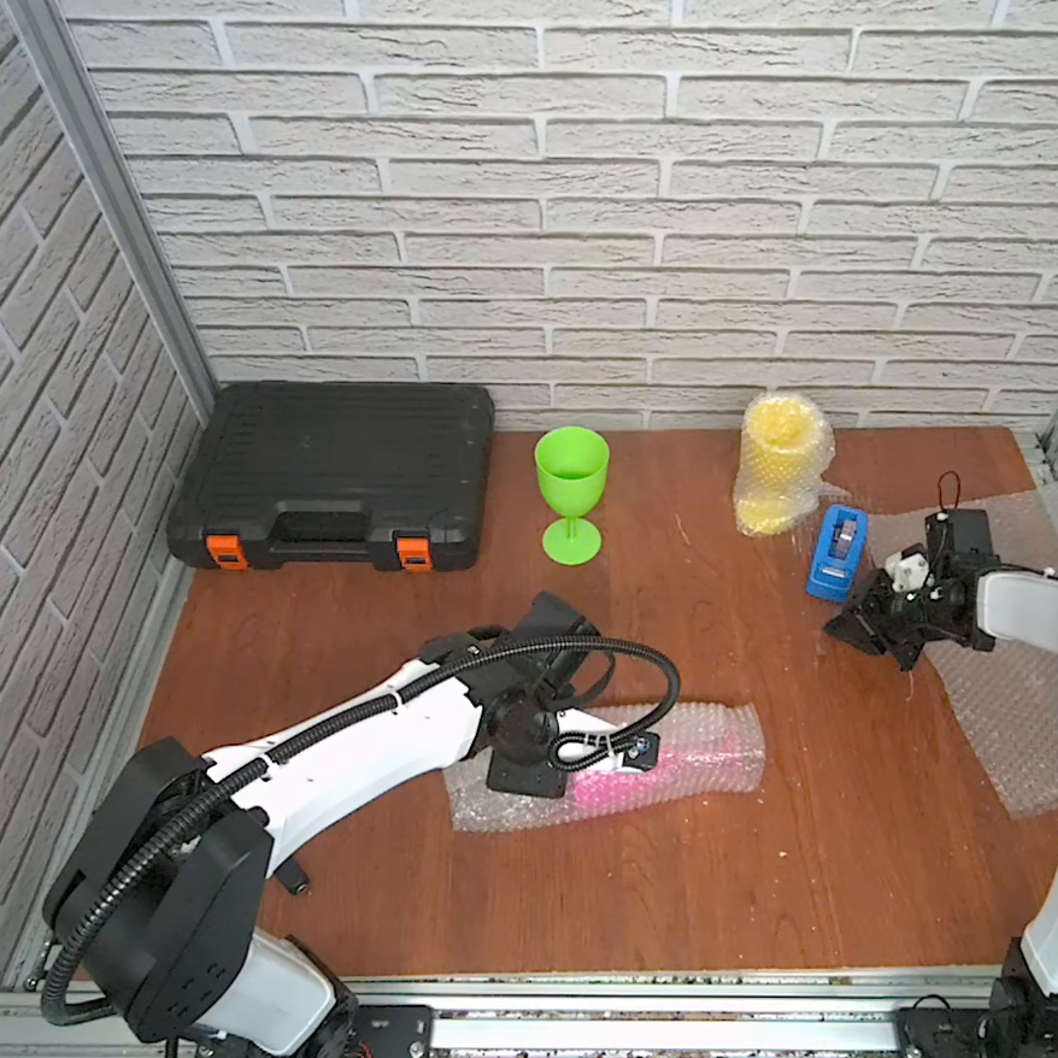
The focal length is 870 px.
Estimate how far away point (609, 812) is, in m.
0.863
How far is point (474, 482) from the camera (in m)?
1.085
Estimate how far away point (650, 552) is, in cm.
110.6
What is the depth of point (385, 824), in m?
0.884
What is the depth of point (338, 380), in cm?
119.5
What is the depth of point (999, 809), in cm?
89.5
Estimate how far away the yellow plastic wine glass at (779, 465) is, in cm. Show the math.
Edge pixels: (775, 532), (783, 398)
Physical size ≈ 17.4 cm
Apparent size = √((783 - 775)² + (532 - 398)²) = 134 px
Distance = focal length · physical size / apparent size = 870 · 17.4 / 134 = 113.0 cm
